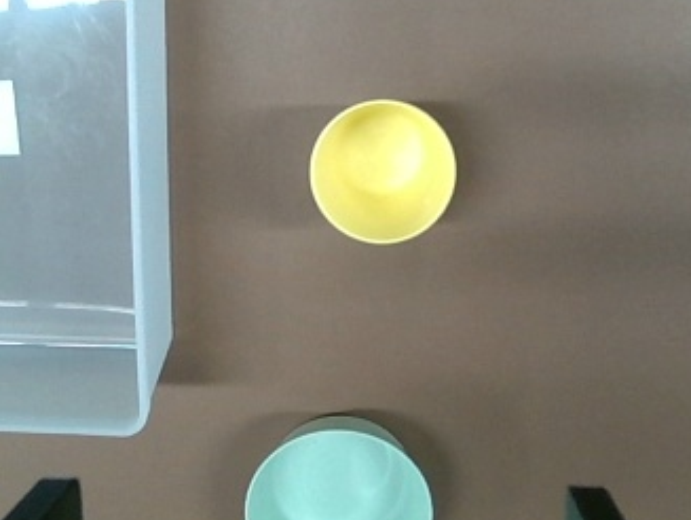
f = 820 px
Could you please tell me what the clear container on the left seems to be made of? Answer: Clear plastic
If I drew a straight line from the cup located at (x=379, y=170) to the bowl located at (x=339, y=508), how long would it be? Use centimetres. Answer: 23.9cm
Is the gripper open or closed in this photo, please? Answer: It's open
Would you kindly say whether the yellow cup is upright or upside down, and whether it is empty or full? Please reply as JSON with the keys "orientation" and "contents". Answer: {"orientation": "upright", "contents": "empty"}
